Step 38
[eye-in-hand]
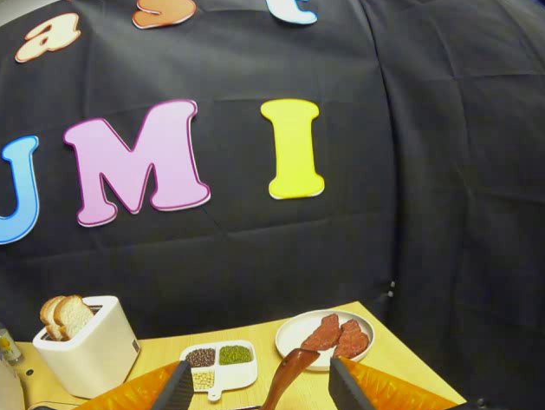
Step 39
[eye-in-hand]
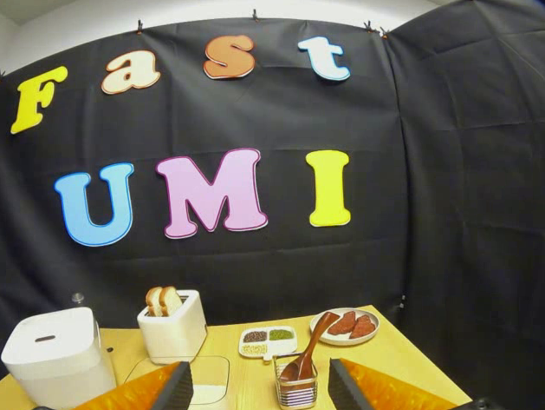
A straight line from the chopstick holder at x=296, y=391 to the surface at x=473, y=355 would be 83.1cm long.
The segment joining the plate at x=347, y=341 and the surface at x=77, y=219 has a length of 98.9cm.
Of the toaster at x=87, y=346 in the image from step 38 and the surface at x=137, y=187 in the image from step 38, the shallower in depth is the toaster at x=87, y=346 in the image from step 38.
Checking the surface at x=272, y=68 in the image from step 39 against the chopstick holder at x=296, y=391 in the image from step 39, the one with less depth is the chopstick holder at x=296, y=391 in the image from step 39.
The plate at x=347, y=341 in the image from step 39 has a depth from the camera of 61.6cm.
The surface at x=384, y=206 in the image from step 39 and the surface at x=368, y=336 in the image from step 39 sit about 62.0cm from each other.
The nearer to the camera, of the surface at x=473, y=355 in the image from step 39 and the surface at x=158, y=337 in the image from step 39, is the surface at x=158, y=337 in the image from step 39.
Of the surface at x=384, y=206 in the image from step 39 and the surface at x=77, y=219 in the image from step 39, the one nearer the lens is the surface at x=77, y=219 in the image from step 39.
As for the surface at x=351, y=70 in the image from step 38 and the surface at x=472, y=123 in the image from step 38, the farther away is the surface at x=351, y=70 in the image from step 38.
